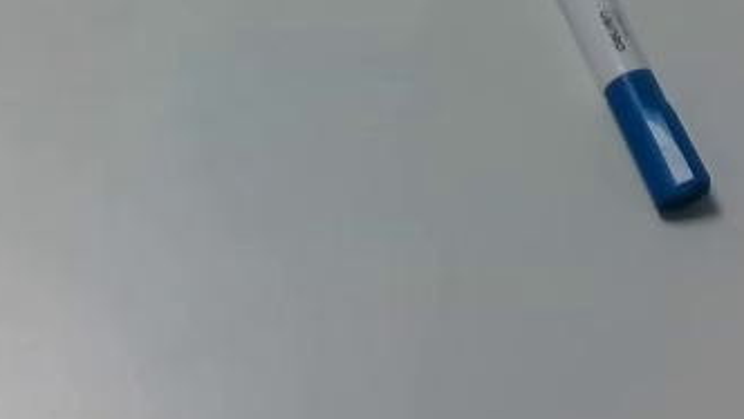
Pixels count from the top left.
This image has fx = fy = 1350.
Q: how far is the pen in front of gripper along the direction its pointing
A: About 26.1 centimetres.
Q: to reach the pen do the jaws go right? Yes or no?
A: Yes.
